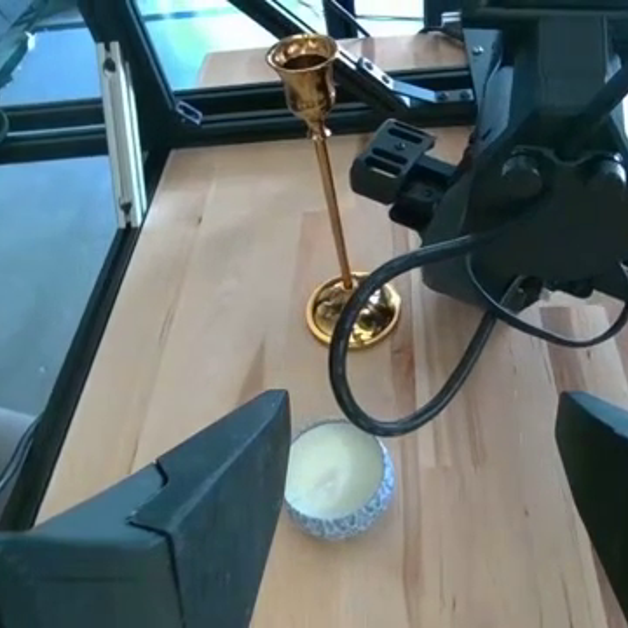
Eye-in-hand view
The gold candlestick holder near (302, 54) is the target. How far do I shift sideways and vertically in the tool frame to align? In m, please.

To center the gold candlestick holder near (302, 54) on the tool axis, the gripper moves 0.047 meters to the left and 0.077 meters up.

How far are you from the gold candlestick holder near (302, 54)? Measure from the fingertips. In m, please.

The gap from the gripper tips to the gold candlestick holder is around 0.207 meters.

